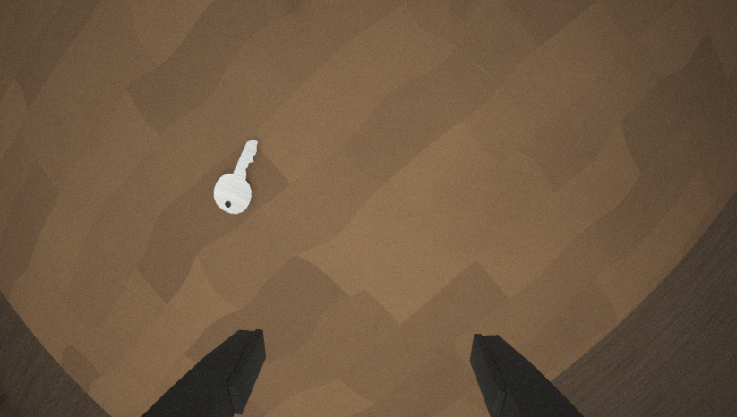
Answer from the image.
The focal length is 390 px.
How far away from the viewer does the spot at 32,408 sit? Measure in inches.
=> 57.0 inches or so.
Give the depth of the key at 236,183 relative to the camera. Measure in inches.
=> I'd estimate 8.1 inches.
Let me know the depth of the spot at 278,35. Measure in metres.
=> The camera is 0.189 metres from the spot at 278,35.
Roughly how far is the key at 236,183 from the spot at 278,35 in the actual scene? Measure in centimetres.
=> Around 8.4 centimetres.
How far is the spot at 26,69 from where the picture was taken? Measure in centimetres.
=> It's about 18.8 centimetres away.
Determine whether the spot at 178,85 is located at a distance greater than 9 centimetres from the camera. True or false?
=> true
